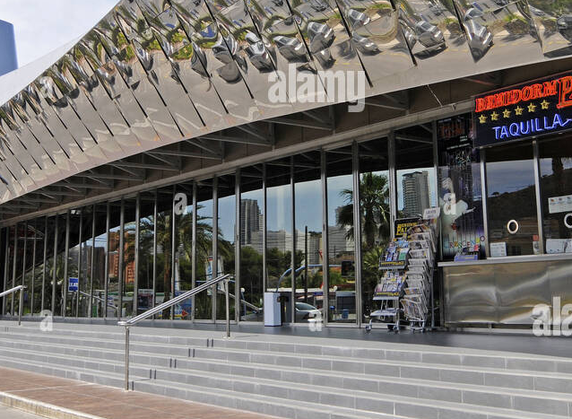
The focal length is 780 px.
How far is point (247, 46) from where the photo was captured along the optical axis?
1398 centimetres

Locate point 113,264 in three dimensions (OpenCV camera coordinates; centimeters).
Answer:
(-536, 166, 2469)

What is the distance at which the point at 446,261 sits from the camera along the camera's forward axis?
12.9 m

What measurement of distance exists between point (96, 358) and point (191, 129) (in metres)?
5.04

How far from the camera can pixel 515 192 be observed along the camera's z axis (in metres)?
12.2

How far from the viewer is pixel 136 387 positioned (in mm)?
12516

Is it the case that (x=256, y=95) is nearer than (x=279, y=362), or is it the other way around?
(x=279, y=362)

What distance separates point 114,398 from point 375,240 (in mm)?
5551

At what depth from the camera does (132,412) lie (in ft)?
33.3

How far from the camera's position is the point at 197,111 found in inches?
636

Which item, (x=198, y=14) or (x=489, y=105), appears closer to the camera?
(x=489, y=105)

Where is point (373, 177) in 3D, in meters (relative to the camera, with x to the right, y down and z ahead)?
(1.67, -0.62, 14.76)

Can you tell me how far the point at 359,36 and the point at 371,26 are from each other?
1.20ft

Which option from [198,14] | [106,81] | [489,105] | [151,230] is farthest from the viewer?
[151,230]

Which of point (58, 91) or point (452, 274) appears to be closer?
point (452, 274)

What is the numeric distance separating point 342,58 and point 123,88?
6.84 m

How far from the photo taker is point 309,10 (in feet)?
40.7

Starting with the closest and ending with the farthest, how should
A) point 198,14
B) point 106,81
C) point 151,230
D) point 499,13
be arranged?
point 499,13, point 198,14, point 106,81, point 151,230

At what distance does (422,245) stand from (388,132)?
250cm

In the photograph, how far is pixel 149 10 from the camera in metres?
15.2

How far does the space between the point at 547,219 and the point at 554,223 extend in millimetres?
140

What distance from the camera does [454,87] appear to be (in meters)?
12.8

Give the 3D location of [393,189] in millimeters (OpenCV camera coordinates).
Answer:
(1977, -371, 14243)
